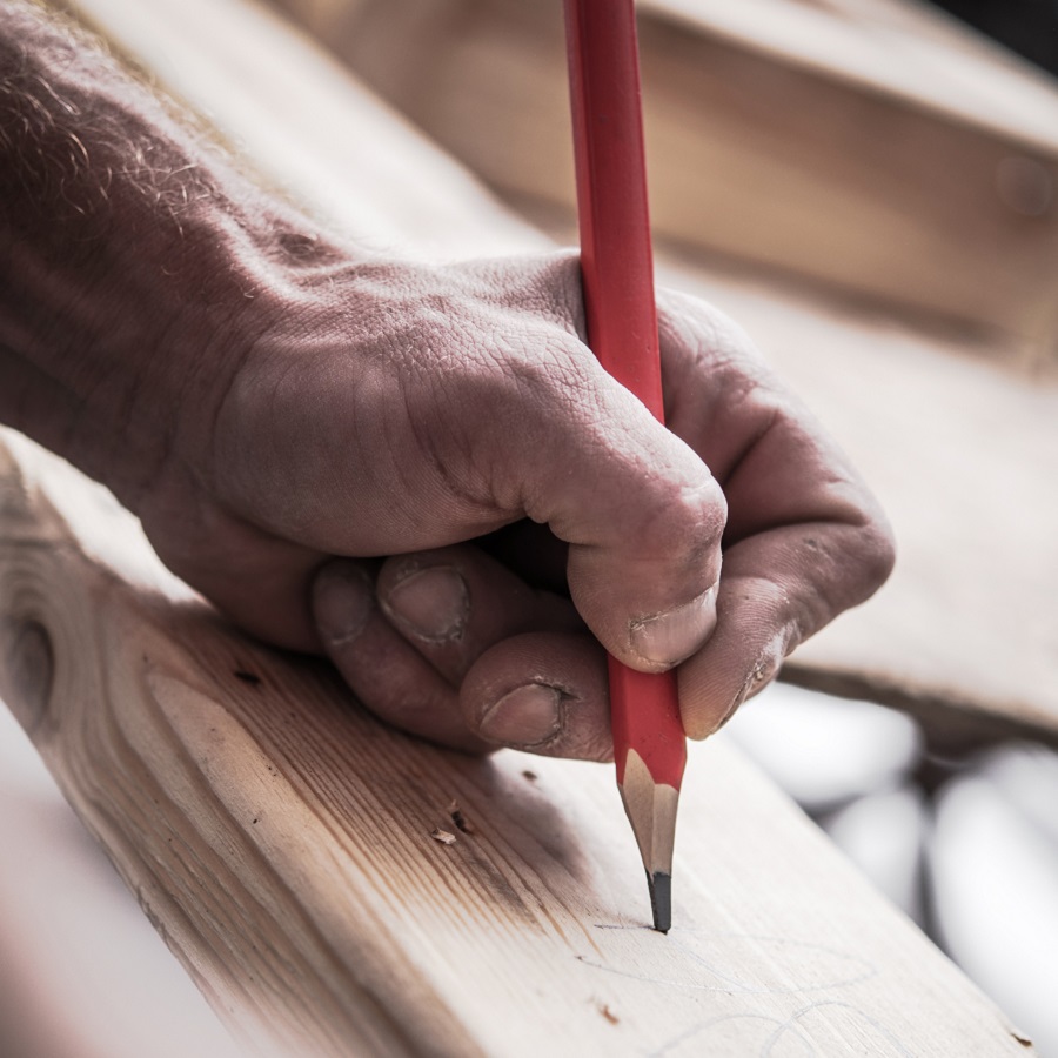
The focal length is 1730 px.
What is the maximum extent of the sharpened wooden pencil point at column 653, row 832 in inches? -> 1 inch
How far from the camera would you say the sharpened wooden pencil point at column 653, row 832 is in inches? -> 10 inches
